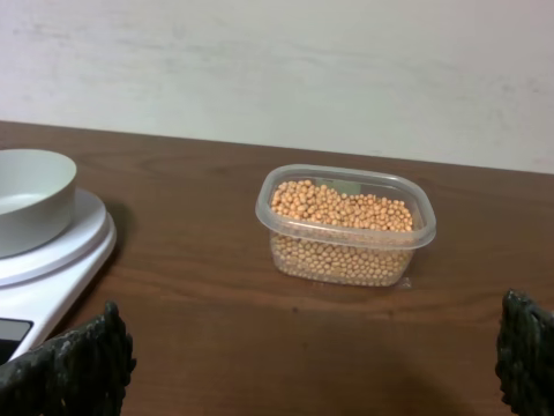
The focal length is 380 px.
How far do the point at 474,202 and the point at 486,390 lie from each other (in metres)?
0.300

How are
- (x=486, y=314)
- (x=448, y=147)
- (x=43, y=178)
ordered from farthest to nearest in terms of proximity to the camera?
(x=448, y=147) → (x=43, y=178) → (x=486, y=314)

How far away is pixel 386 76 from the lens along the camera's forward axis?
1.804 ft

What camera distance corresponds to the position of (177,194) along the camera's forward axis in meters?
0.476

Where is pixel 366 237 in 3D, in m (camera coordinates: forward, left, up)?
(0.297, -0.072, -0.024)

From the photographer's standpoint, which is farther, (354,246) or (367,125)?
(367,125)

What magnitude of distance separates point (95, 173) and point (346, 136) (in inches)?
14.65

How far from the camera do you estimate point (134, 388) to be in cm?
25.8

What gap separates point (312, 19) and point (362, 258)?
369 millimetres

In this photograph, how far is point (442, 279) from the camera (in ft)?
1.187

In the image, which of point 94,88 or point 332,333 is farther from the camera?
point 94,88

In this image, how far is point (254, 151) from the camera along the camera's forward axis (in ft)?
1.963

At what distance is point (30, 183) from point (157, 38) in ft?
0.968

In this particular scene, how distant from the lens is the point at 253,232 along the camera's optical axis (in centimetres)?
41.5

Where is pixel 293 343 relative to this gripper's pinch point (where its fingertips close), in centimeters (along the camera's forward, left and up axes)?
(19.8, -0.7, -7.2)

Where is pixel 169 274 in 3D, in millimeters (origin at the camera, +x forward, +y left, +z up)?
(353, 98, -61)

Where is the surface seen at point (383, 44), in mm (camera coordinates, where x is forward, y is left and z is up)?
(528, -155, 236)

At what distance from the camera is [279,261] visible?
35.1 centimetres

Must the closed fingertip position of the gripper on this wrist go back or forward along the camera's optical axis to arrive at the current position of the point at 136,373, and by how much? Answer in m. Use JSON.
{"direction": "forward", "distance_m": 0.173}

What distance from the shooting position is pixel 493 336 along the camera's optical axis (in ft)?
0.989

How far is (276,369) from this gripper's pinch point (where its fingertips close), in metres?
0.196

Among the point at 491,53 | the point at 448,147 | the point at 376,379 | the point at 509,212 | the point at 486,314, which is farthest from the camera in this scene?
the point at 448,147

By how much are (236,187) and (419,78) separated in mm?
320

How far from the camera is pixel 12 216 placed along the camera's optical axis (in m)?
0.280

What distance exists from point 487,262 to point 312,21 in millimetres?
391

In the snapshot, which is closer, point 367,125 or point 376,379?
point 376,379

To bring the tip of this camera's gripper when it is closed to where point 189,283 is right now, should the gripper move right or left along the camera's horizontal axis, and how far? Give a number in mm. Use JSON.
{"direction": "left", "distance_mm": 84}
